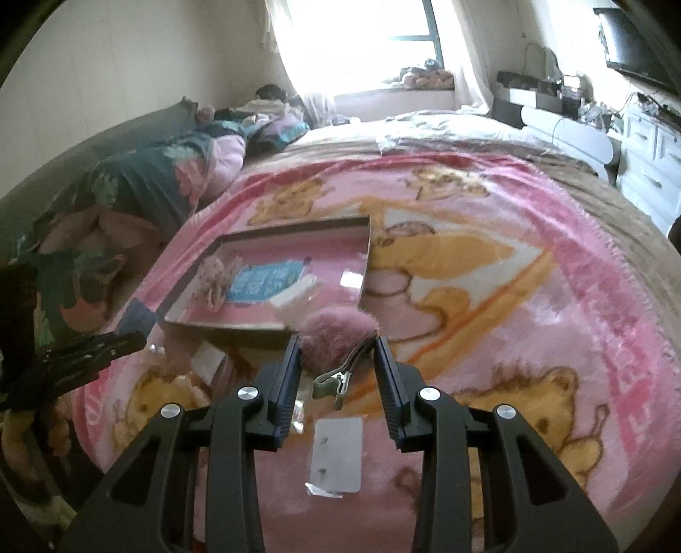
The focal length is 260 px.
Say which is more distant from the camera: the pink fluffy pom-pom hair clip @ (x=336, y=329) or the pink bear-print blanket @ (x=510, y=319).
It's the pink bear-print blanket.
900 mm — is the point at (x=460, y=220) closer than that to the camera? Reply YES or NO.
YES
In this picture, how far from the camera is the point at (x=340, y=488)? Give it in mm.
Close to 149 mm.
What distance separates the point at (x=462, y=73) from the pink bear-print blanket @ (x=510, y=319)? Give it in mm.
I get 2902 mm.
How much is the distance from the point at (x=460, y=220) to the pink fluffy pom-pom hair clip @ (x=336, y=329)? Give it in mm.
That's roughly 387 mm.
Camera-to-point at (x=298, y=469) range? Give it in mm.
172 mm or so.
